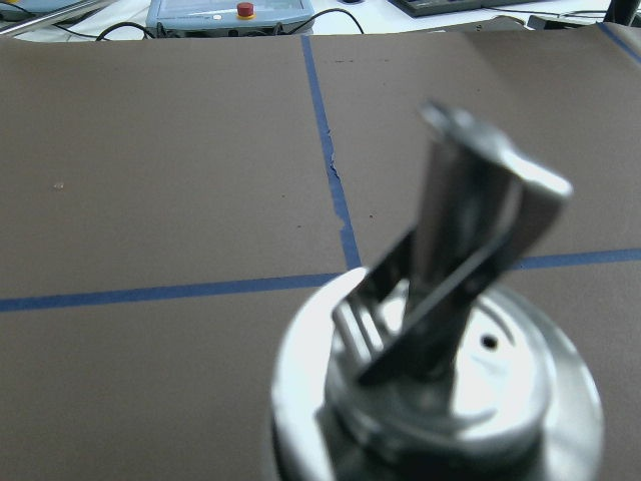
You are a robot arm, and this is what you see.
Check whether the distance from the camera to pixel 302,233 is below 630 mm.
Yes.
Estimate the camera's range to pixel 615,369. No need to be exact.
Approx. 262 mm.
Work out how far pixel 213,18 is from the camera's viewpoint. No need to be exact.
Approx. 801 mm.
